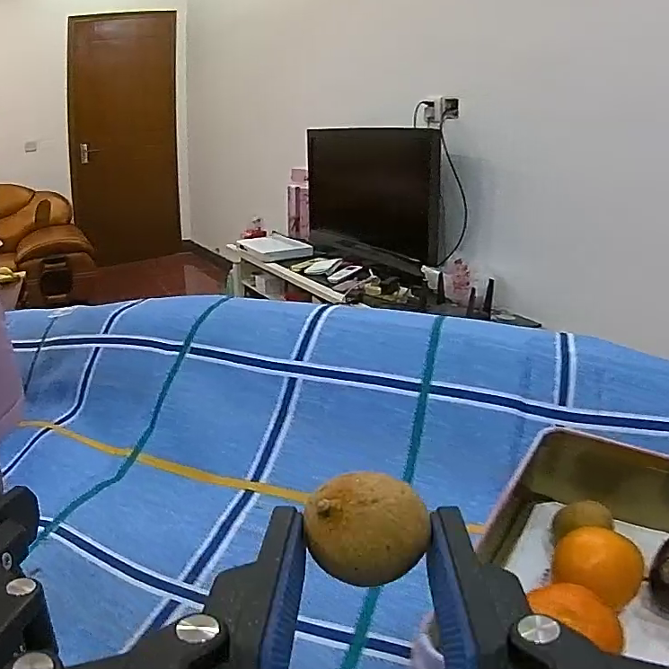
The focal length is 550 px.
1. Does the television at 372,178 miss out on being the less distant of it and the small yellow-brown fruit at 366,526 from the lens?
Yes
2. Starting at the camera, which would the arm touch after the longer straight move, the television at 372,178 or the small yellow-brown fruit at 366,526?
The television
